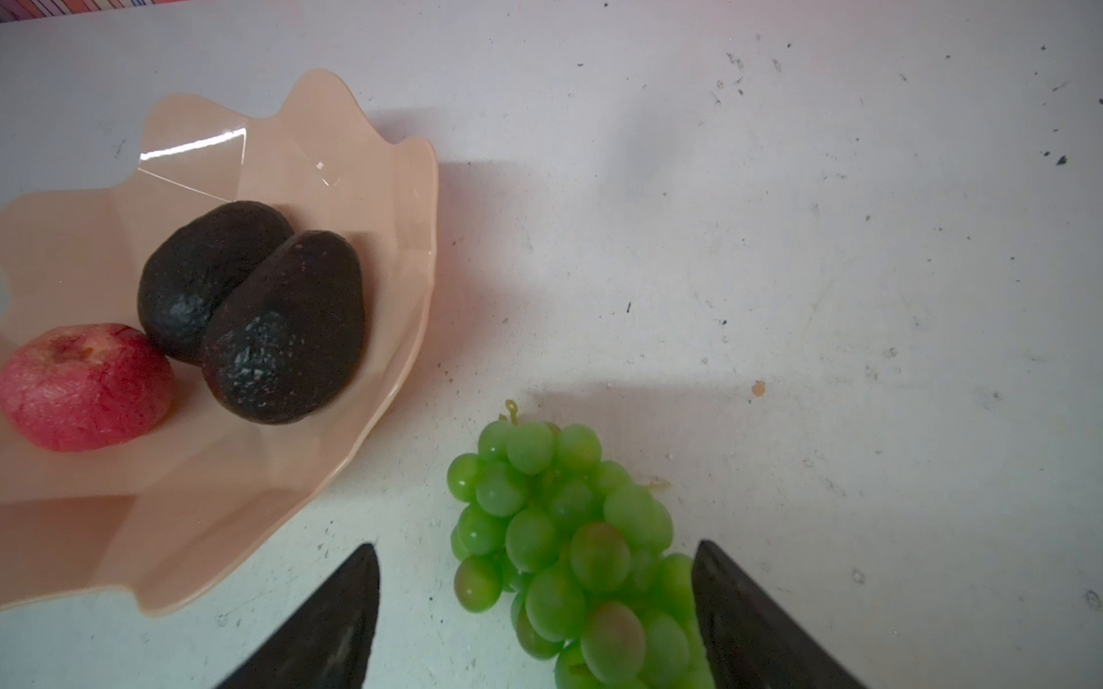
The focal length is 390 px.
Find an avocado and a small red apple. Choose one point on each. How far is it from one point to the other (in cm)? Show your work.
Avocado: at (216, 250), depth ≈ 19.8 cm
Small red apple: at (86, 383), depth ≈ 16.9 cm
Gap in the image plane ≈ 7.0 cm
Depth gap = 19.8 − 16.9 = 2.9 cm
Total distance = √(gap in the image plane² + depth gap²) = √(7.0² + 2.9²) = 7.6 cm
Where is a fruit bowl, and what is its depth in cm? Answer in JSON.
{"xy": [147, 515], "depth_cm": 17.1}
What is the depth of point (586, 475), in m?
0.144
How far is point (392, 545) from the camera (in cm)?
18.3
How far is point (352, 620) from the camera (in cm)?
7.9
